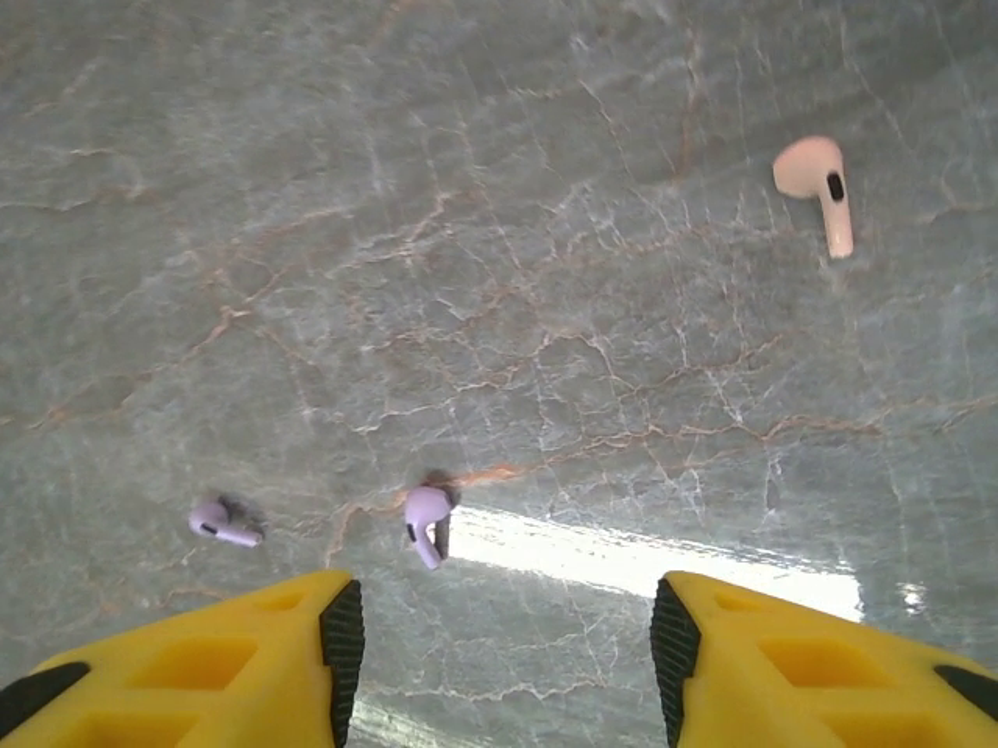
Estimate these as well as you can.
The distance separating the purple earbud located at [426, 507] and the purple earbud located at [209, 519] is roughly 0.11 m.
